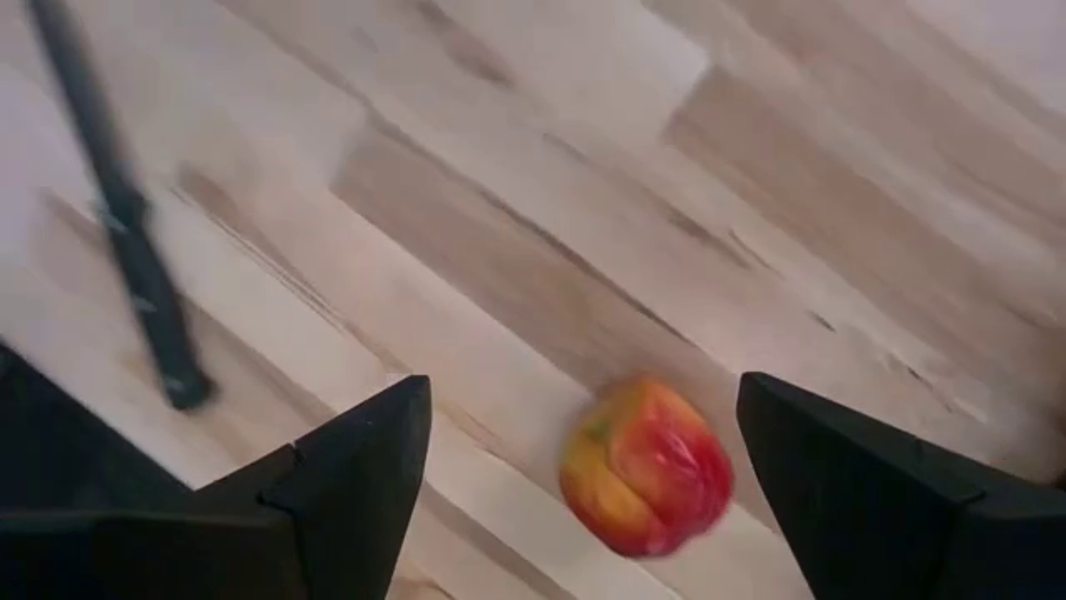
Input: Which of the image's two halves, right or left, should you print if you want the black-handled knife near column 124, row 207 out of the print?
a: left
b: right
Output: b
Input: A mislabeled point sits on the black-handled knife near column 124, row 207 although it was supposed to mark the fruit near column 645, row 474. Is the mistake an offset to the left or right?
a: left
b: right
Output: a
